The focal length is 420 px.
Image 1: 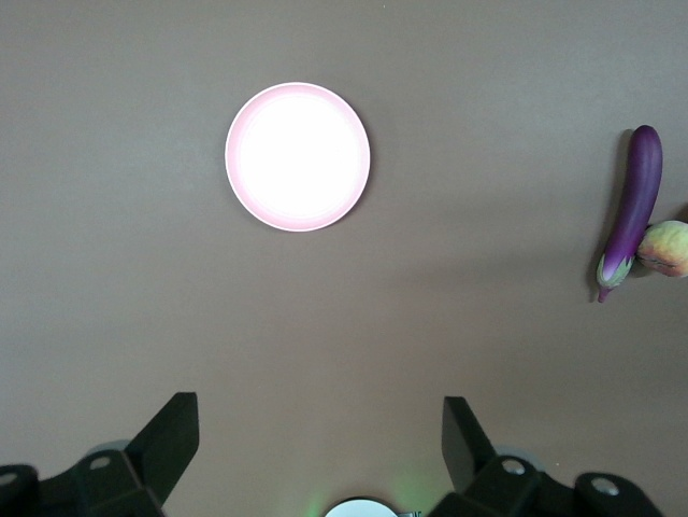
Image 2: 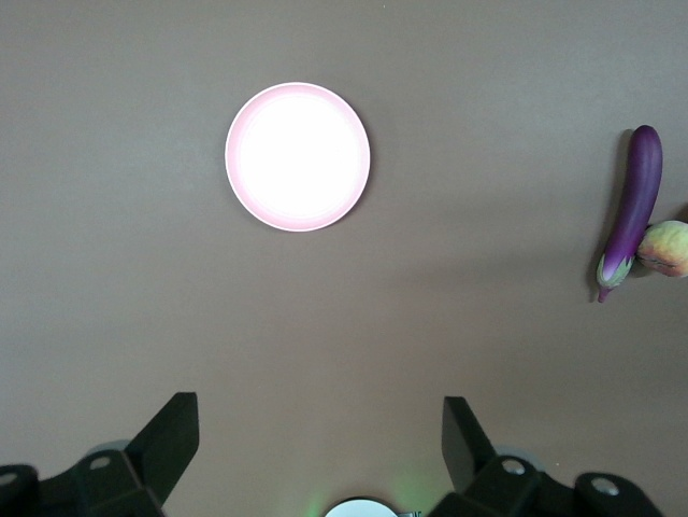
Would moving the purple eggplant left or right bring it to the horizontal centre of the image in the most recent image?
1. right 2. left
2.
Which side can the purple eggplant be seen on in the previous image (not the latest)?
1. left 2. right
2.
